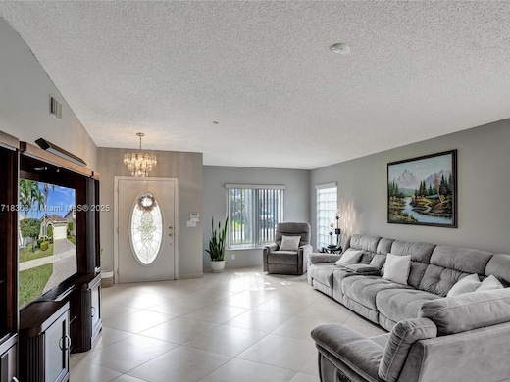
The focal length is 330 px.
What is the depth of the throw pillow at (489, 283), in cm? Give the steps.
Endpoints: (474, 291), (504, 287)
True size: about 29.3 cm
Size in the image = sqrt((504 - 474)^2 + (291 - 287)^2) = 30 px
Depth = focal length * true size / size in the image = 330 * 29.3 / 30 = 322.3 cm
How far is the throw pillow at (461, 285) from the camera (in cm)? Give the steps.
Endpoints: (446, 296), (480, 280)
True size: about 40.2 cm
Size in the image = sqrt((480 - 446)^2 + (296 - 280)^2) = 38 px
Depth = focal length * true size / size in the image = 330 * 40.2 / 38 = 349.1 cm
